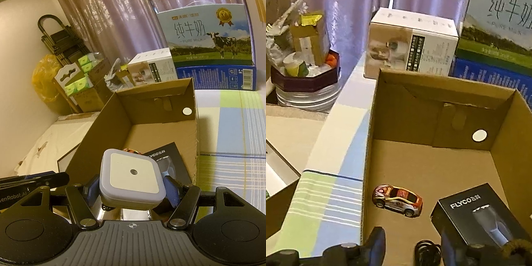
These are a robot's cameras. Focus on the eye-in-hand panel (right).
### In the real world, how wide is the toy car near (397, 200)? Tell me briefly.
For the toy car near (397, 200), the width is 3.3 centimetres.

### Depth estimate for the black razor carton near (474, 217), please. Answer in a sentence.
Relative to the camera, the black razor carton near (474, 217) sits at a depth of 32.0 centimetres.

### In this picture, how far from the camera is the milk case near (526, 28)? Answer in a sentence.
The distance from the camera to the milk case near (526, 28) is 47.6 centimetres.

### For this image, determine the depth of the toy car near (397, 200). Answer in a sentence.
The camera sees the toy car near (397, 200) at a depth of 35.1 centimetres.

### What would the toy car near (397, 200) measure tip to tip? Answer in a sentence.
The longest visible dimension of the toy car near (397, 200) is 6.6 centimetres.

